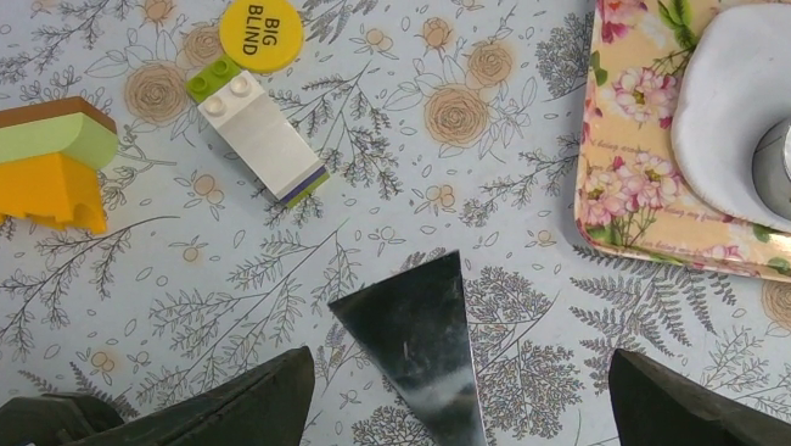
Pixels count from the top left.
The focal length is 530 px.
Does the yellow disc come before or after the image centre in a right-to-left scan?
after
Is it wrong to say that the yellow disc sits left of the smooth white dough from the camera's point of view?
no
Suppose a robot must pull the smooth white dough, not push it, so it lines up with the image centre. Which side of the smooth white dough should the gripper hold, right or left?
left
